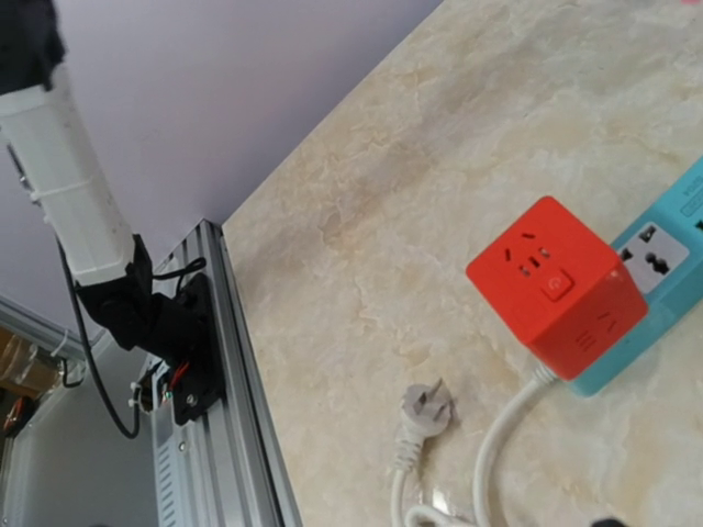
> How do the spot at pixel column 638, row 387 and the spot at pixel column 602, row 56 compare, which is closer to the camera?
The spot at pixel column 638, row 387
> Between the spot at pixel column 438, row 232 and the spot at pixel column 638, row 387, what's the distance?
8.2 inches
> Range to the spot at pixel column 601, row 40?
16.9 inches
